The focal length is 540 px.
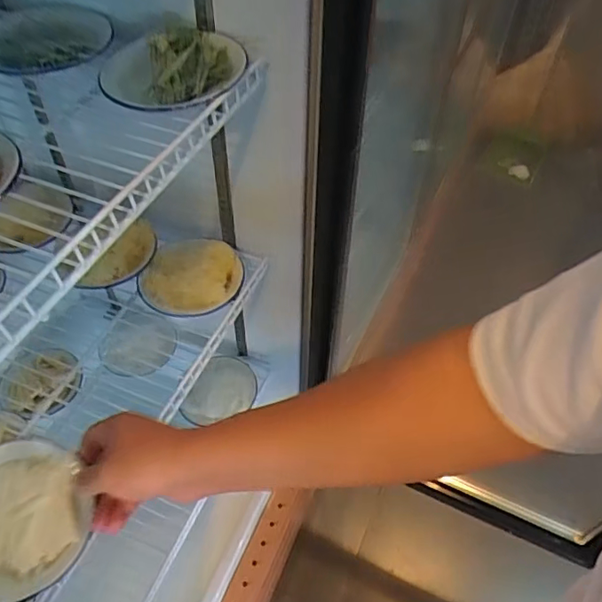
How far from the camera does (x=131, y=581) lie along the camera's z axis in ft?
2.56

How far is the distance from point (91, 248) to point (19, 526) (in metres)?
0.26

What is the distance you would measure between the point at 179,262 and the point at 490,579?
45.04 inches

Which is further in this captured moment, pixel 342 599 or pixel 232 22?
pixel 342 599

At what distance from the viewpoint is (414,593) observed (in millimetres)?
1289

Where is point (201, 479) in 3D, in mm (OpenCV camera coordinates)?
(-81, 144, 439)

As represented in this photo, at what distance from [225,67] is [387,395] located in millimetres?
318

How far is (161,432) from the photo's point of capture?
0.47 metres

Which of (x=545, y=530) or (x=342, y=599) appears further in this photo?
(x=342, y=599)

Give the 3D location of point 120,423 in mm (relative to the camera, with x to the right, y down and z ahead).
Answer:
(-161, 108, 482)

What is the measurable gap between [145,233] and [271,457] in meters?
0.38

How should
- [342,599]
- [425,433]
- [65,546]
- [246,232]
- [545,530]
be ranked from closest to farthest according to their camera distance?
1. [425,433]
2. [65,546]
3. [246,232]
4. [545,530]
5. [342,599]

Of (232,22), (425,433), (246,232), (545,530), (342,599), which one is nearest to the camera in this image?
(425,433)

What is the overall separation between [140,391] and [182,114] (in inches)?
23.62

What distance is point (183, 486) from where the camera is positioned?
44.1 cm

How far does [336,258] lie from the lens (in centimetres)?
117.0

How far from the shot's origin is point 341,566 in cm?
129.6

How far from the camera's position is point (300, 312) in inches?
33.32

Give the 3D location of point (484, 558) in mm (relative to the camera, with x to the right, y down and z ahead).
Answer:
(444, 625, 1316)

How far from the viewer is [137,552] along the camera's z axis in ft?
2.60

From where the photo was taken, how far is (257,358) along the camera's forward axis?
940mm

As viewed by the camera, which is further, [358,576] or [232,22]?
[358,576]

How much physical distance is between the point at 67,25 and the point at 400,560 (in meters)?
1.28
